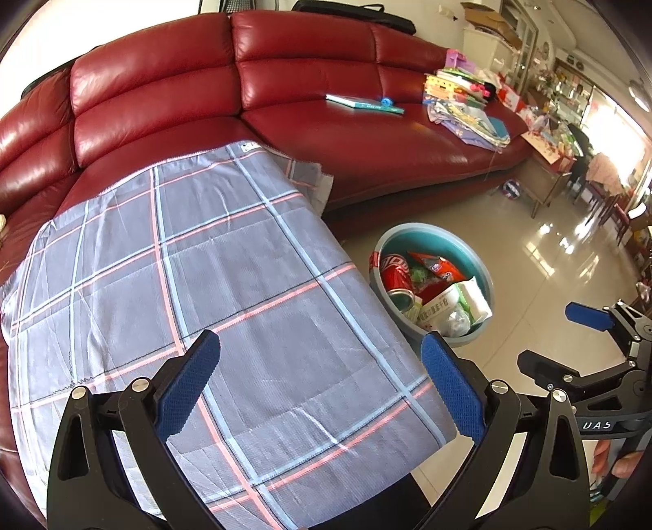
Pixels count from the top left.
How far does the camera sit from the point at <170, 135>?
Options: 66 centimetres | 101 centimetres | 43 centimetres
66 centimetres
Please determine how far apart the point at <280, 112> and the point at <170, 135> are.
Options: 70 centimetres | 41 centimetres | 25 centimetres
41 centimetres
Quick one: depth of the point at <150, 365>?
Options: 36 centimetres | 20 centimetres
20 centimetres
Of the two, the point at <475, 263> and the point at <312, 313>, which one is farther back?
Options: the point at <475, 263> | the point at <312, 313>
the point at <475, 263>
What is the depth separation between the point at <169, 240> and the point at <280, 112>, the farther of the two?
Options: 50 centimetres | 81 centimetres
50 centimetres
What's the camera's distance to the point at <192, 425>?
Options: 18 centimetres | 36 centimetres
18 centimetres
